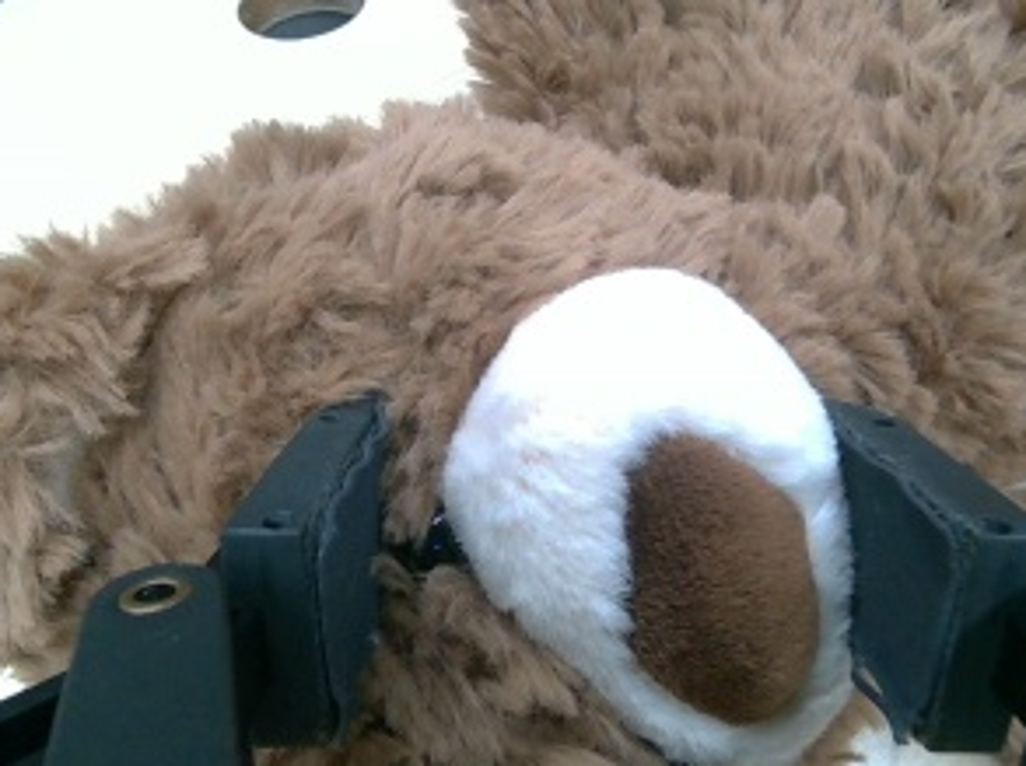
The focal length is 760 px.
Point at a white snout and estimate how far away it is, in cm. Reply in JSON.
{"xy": [649, 508], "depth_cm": 6.7}
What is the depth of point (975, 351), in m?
0.11
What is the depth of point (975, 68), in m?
0.12
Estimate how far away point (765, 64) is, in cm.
11.5
